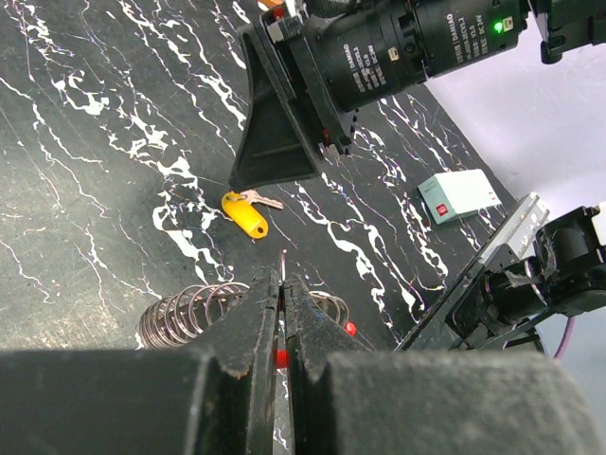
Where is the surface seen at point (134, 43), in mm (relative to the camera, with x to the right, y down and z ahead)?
(-159, -174, 380)

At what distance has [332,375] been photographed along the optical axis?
0.034 metres

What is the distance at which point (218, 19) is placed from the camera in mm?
465

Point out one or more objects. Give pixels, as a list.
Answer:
- keyring (245,216)

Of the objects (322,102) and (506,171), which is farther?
(506,171)

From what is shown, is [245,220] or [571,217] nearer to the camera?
[245,220]

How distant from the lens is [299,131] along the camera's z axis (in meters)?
0.255

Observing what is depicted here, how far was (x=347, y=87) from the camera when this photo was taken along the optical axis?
0.820 feet

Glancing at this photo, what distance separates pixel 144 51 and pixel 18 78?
4.60 inches

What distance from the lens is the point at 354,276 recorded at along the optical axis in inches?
15.62

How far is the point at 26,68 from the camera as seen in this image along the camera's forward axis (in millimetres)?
307

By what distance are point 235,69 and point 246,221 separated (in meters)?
0.189

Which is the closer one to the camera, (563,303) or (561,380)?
(561,380)

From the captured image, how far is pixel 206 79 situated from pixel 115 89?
0.098m

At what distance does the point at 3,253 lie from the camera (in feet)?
0.796

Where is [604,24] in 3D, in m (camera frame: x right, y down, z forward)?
(0.141, -0.095, 0.196)

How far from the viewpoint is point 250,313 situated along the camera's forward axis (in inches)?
3.87

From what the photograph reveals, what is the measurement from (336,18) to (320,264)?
207mm
